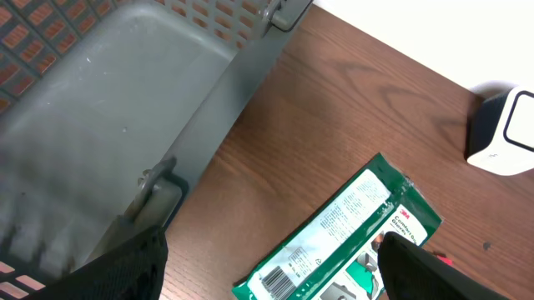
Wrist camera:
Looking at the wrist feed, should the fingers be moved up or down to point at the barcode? down
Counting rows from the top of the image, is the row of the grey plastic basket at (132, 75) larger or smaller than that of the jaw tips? smaller
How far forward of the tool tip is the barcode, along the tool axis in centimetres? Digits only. 16.4
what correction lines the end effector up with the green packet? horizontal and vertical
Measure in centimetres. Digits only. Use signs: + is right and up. [6.9, -22.2]
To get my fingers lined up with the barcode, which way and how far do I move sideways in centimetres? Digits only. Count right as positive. 1.1
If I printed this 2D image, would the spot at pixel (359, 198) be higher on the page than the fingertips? yes
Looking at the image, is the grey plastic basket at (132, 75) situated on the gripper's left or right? left
